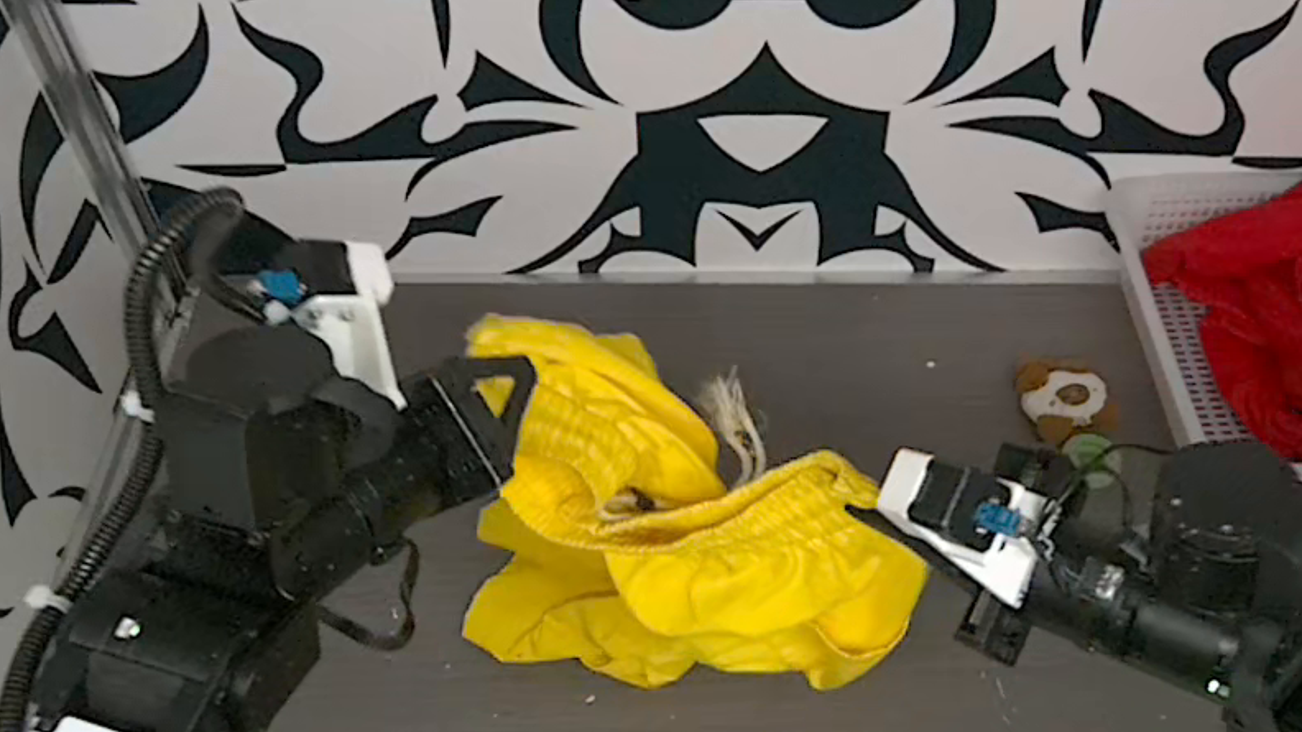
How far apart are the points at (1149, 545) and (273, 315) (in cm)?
40.9
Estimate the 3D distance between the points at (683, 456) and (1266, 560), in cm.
35.2
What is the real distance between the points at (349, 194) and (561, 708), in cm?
55.4
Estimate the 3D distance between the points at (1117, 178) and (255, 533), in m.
0.958
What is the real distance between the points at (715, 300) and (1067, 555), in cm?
72.1
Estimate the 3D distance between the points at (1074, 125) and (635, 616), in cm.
68.9
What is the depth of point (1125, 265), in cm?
113.1
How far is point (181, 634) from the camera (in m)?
0.474
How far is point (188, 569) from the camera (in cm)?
51.2
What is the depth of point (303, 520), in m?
0.535
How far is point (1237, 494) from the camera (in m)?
0.495
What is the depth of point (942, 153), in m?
1.183
